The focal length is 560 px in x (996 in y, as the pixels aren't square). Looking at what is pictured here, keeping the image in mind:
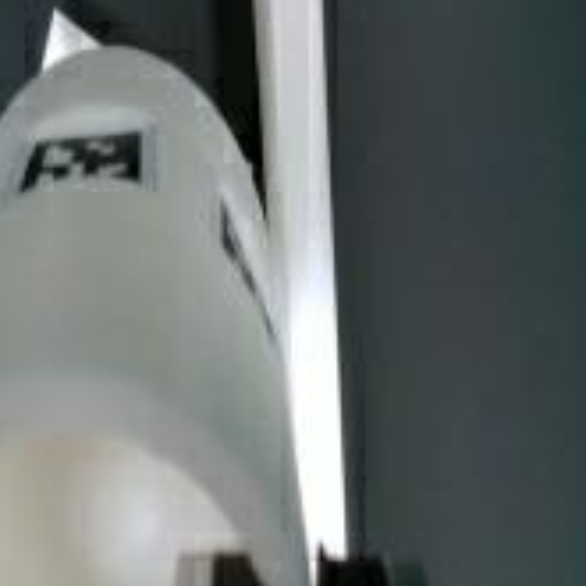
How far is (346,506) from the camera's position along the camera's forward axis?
28.2 cm

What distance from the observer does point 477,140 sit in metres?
0.279

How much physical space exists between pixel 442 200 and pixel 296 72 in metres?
0.095

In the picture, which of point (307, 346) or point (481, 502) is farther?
point (481, 502)

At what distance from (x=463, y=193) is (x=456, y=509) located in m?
0.093

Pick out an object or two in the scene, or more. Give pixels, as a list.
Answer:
- shade (104, 371)

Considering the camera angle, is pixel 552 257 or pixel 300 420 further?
pixel 552 257

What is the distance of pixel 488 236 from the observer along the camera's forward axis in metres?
0.287

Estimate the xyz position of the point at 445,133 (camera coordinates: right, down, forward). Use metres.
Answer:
(0.073, -0.043, 0.274)

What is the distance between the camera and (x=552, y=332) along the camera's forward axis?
11.96 inches

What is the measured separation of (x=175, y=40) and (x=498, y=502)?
8.41 inches

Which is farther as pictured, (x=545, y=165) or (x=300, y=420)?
(x=545, y=165)

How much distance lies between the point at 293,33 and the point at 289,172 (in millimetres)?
30

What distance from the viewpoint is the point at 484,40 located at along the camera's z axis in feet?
0.899

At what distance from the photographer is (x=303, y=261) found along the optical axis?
8.98 inches

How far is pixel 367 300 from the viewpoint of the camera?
272 millimetres

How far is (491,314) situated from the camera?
11.51 inches

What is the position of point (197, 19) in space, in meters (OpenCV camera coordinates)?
(-0.040, -0.065, 0.235)
